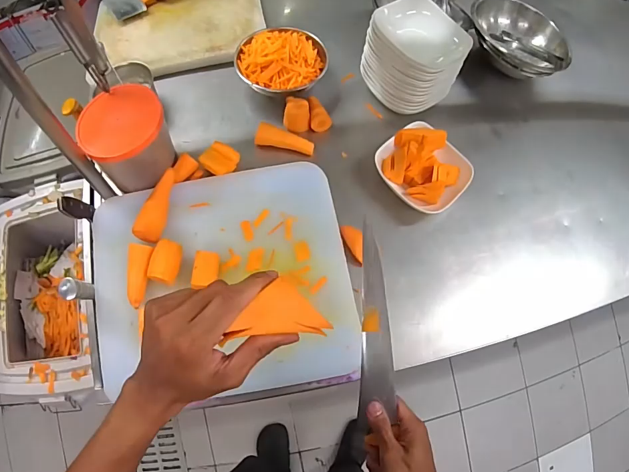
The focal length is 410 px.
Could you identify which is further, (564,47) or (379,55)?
(564,47)

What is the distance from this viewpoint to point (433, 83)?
26.14 inches

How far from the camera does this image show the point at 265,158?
0.733m

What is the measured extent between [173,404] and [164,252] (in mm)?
319

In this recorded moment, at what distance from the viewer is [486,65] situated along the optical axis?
2.806ft

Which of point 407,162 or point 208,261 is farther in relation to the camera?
point 407,162

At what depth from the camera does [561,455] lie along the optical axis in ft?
4.241

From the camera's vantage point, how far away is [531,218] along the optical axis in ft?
2.329

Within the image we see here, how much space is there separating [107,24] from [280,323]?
86.5 cm

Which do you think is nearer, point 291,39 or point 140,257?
point 140,257

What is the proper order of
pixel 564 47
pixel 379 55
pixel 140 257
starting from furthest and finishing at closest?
pixel 564 47 > pixel 379 55 > pixel 140 257

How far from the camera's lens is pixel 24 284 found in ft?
2.849

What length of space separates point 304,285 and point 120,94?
15.98 inches

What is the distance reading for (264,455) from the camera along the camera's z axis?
1197 millimetres

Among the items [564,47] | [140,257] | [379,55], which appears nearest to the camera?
[140,257]

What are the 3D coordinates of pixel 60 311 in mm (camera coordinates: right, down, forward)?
(-623, 178, 862)

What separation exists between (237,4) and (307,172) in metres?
0.468

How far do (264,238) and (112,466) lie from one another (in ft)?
1.340

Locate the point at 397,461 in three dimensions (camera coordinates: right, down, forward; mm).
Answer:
(91, 233, 377)

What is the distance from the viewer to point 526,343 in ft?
4.736

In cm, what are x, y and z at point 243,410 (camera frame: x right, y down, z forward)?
(-23.5, 58.5, 128.5)

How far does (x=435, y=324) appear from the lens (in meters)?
0.628

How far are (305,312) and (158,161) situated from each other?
1.448 ft
